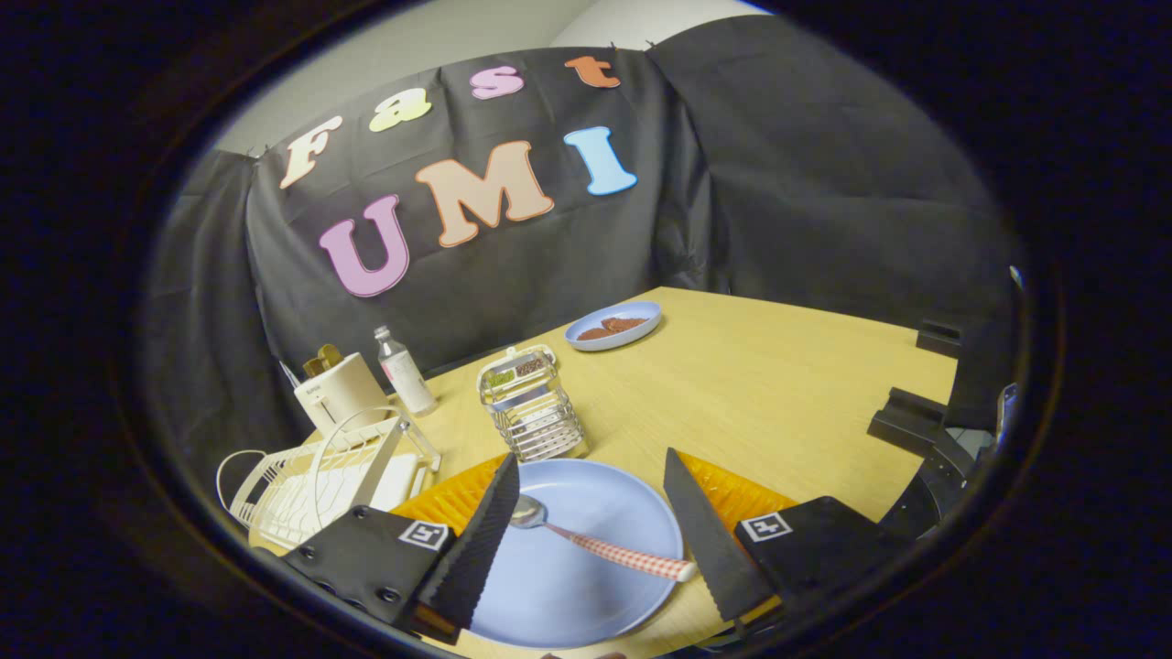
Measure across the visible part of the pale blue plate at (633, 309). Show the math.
Real size ≈ 20.5 cm
Opposite edges: (566, 340), (660, 313)
Apparent size = sqrt((660 - 566)^2 + (340 - 313)^2) = 98 px
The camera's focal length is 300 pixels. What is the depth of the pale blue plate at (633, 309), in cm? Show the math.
Depth = focal length * real size / apparent size = 300 * 20.5 / 98 = 62.8 cm
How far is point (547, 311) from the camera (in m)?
0.909
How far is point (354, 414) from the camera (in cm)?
39.1
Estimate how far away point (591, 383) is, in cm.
43.8
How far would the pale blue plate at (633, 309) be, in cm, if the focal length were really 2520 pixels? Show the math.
Depth = focal length * real size / apparent size = 2520 * 20.5 / 98 = 527.1 cm
